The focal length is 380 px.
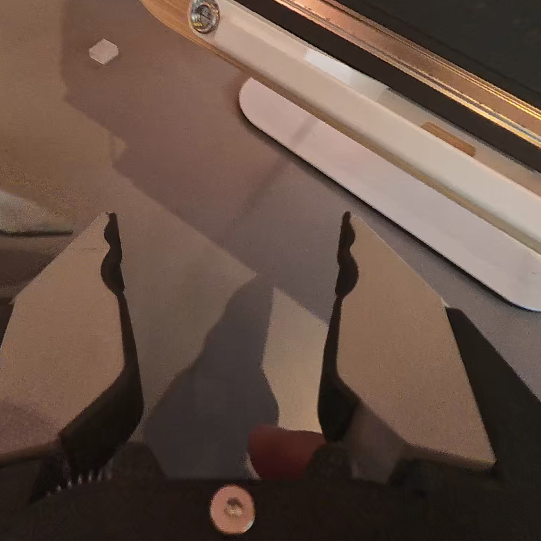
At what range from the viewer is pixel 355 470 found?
0.076 meters

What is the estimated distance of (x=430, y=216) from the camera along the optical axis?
231mm

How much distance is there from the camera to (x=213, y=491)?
5.3 cm

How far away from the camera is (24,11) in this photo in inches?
9.40

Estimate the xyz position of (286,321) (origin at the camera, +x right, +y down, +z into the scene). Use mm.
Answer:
(6, 24, 189)

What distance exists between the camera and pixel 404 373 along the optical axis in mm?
78

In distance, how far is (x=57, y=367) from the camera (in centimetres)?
7.1

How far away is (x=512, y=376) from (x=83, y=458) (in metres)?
0.080

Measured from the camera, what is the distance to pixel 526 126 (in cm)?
12.4

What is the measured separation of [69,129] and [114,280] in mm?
152

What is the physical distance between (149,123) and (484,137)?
17.7 centimetres

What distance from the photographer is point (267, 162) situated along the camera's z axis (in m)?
0.228

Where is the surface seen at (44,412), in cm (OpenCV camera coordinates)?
(-3.9, 2.4, 6.3)

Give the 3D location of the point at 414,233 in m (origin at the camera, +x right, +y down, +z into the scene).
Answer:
(0.079, -0.022, 0.222)

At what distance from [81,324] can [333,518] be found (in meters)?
0.060

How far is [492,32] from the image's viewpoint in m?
0.119
